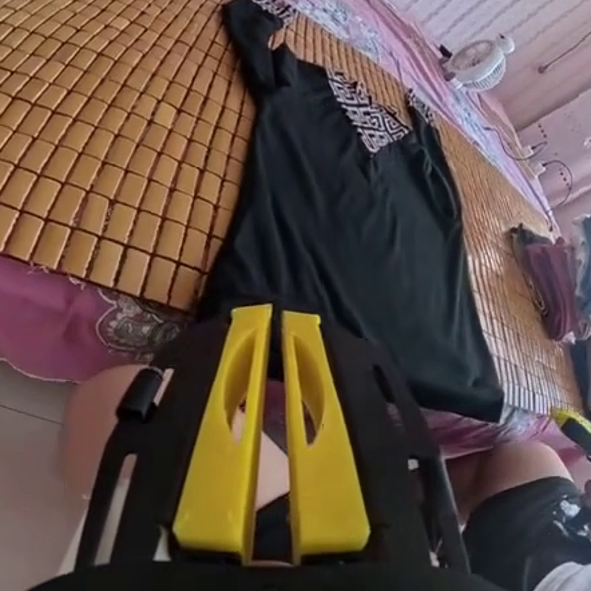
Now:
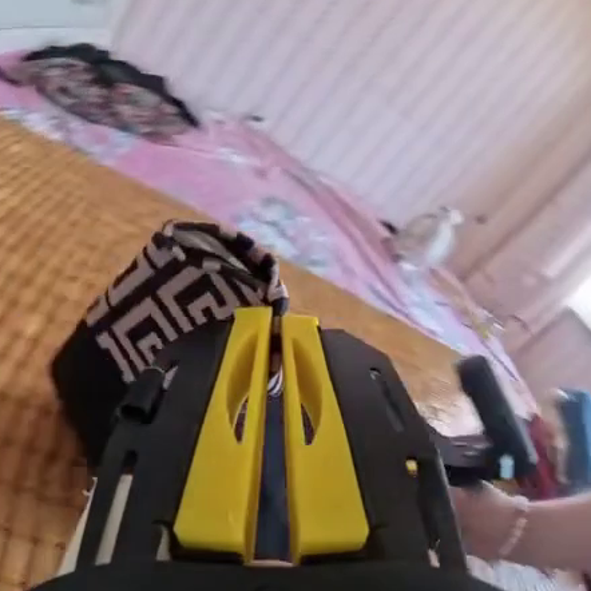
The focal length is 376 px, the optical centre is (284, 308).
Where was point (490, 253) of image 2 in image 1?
[544, 109]
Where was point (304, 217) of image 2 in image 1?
[358, 16]
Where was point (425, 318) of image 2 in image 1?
[470, 131]
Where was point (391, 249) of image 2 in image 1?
[443, 68]
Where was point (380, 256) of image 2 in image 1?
[432, 69]
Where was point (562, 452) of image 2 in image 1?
[582, 265]
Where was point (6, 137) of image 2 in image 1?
out of view
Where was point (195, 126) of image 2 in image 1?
out of view
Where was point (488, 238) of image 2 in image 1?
[547, 91]
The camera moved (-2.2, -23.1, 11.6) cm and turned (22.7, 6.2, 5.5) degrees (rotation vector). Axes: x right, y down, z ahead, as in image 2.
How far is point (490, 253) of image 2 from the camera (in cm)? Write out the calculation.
In image 1: (544, 109)
Lens distortion: too large to triangulate
Estimated depth: about 251.2 cm
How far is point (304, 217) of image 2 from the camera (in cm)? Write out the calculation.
In image 1: (358, 16)
Lens distortion: too large to triangulate
Estimated depth: about 134.7 cm
